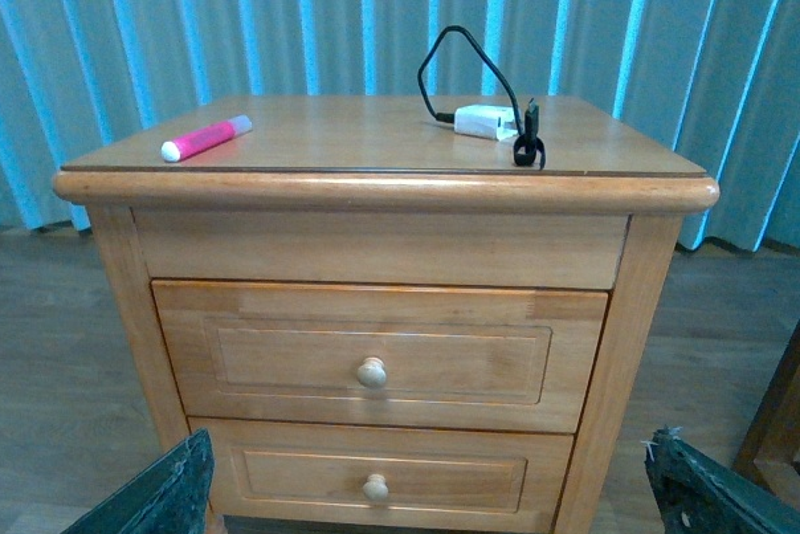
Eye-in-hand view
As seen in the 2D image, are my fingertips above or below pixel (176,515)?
above
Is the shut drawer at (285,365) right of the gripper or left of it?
left
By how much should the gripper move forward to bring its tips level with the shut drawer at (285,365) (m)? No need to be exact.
about 0.31 metres
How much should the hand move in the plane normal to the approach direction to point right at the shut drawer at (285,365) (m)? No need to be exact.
0.09 metres left, then 0.20 metres down
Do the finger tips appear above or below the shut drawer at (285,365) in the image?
below
